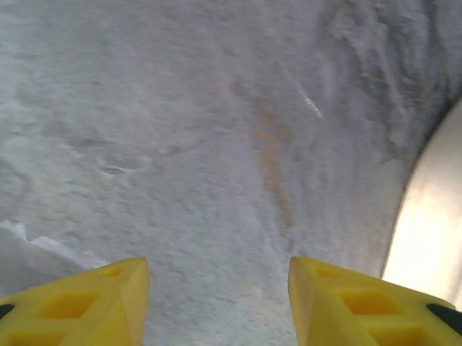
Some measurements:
Is the pale metal strip @ (430, 220) leftwards compared to the claw?
a. No
b. Yes
a
How far does the TCP still need to travel forward to reach the level of the pale metal strip @ (430, 220)?
a. 3.2 inches
b. 0.8 inches
c. 6.7 inches
d. 1.6 inches
a
